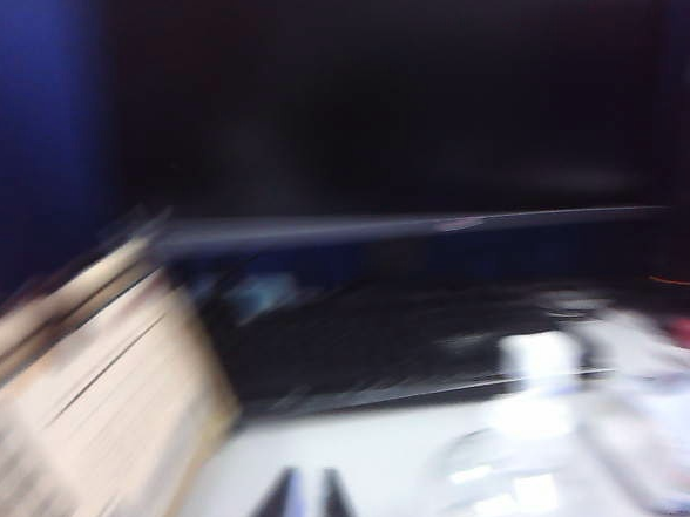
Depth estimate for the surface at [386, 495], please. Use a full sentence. The surface at [386, 495] appears at a camera distance of 35.8 cm.
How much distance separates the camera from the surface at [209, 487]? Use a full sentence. The scene depth at the surface at [209, 487] is 35.6 cm.
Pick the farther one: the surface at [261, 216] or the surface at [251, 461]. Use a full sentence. Of the surface at [261, 216] and the surface at [251, 461], the more remote from the camera is the surface at [261, 216].
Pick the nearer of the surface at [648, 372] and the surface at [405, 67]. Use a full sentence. Looking at the surface at [648, 372] and the surface at [405, 67], what sits nearer the lens is the surface at [405, 67].
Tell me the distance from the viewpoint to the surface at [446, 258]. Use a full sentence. Looking through the camera, the surface at [446, 258] is about 68.1 cm away.
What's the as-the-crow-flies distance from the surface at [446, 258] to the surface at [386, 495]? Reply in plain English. Straight-line distance, the surface at [446, 258] to the surface at [386, 495]: 37.4 cm.
